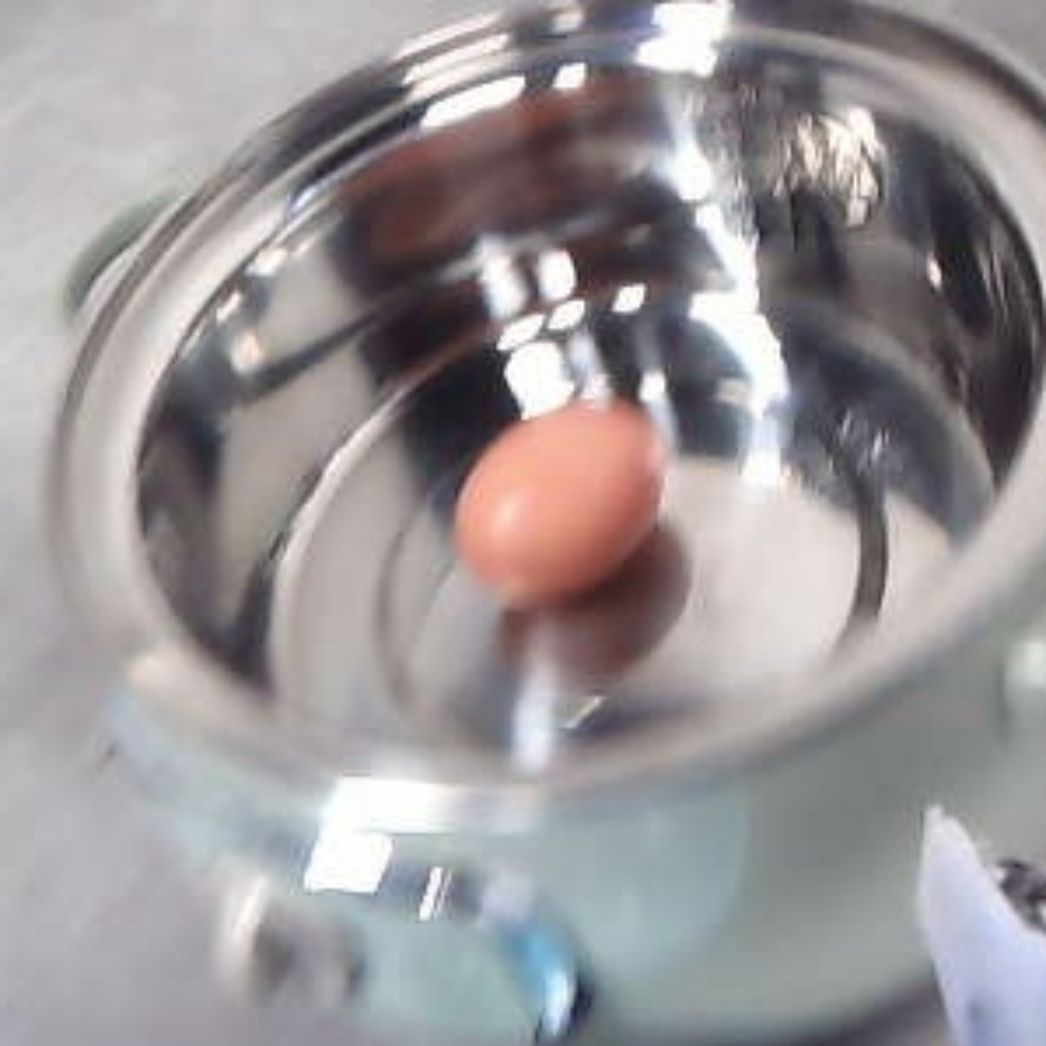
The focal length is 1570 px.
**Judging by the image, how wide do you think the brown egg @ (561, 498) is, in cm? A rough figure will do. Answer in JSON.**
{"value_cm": 5}

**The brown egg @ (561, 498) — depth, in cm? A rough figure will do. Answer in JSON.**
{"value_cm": 38}

